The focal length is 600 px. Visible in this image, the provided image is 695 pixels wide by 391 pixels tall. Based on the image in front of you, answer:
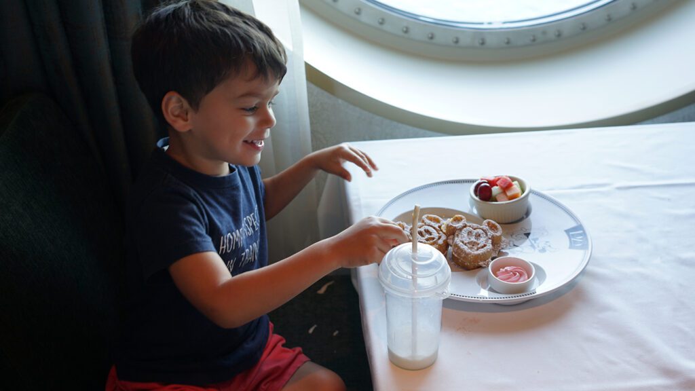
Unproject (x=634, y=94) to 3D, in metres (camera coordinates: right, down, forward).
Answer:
(0.80, -0.28, 1.66)

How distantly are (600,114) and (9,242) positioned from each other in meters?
1.43

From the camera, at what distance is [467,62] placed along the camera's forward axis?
6.04ft

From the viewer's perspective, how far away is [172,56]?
0.90 metres

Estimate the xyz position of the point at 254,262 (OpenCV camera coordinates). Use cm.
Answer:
(-17, 12, 109)

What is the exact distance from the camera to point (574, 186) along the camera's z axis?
1.16 m

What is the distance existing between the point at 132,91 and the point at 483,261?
0.81 meters

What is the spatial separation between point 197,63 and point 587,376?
683 mm

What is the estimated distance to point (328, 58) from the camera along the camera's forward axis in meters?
1.65

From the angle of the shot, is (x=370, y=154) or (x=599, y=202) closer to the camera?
(x=599, y=202)

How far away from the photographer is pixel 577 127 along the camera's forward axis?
1.63 metres

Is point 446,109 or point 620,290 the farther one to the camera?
point 446,109

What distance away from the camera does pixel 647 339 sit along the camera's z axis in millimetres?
783

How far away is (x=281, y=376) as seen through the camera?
1.04m

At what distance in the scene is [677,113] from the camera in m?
1.70

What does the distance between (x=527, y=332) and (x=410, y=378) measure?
18 centimetres

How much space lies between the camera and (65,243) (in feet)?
3.24

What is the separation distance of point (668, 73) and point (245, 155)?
1.30 metres

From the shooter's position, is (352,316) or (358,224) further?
(352,316)

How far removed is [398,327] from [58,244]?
58cm

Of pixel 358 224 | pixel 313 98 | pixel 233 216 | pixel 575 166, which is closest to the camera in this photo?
pixel 358 224

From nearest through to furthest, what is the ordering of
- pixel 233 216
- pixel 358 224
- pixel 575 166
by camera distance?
pixel 358 224 → pixel 233 216 → pixel 575 166

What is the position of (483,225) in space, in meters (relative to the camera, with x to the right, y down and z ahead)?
(0.22, 0.05, 0.98)
